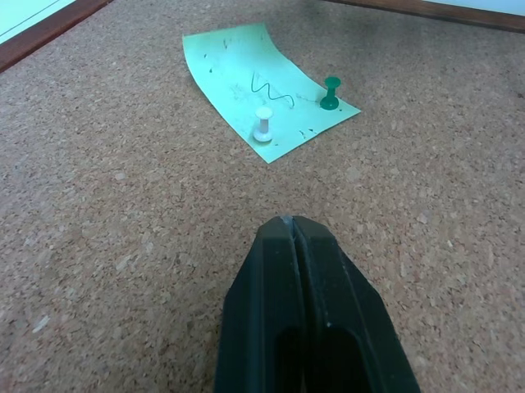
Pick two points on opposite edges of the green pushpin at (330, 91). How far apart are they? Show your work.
Physical span ≈ 1.4 cm
Edge pixels: (328, 110), (332, 76)
Span in pixels = √((332 - 328)² + (110 - 76)²) = 34 px
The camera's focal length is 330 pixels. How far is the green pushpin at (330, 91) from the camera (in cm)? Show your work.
Distance = focal length × physical span / span in pixels = 330 × 1.4 / 34 = 13.6 cm
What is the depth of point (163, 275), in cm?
9.7
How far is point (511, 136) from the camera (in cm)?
13.5
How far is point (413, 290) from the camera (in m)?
0.095
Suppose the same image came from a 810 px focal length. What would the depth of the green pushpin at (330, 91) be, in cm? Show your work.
Distance = focal length × physical span / span in pixels = 810 × 1.4 / 34 = 33.4 cm
